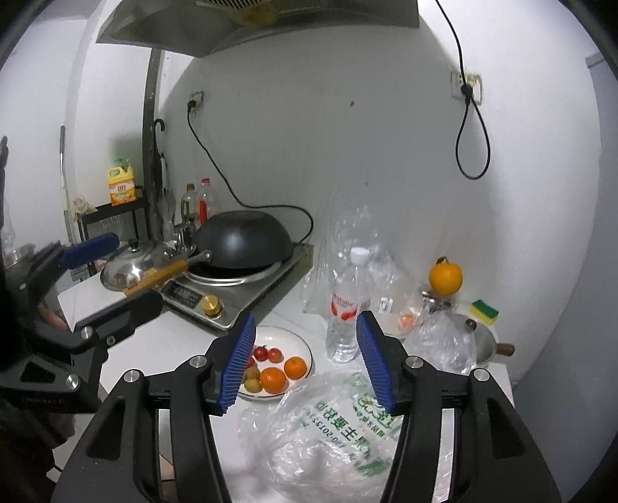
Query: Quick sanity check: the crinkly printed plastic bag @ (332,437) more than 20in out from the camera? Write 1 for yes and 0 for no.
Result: 0
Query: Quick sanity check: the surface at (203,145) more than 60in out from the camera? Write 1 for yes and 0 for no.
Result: 0
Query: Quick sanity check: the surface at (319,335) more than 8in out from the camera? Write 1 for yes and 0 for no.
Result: 1
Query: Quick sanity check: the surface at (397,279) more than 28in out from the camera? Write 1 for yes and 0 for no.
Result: 0
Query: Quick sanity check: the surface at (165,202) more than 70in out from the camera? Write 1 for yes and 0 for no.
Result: 0
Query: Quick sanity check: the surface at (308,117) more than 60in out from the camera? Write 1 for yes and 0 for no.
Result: 0
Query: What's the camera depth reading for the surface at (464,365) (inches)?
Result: around 10.5in
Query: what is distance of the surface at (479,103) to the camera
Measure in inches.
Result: around 16.5in
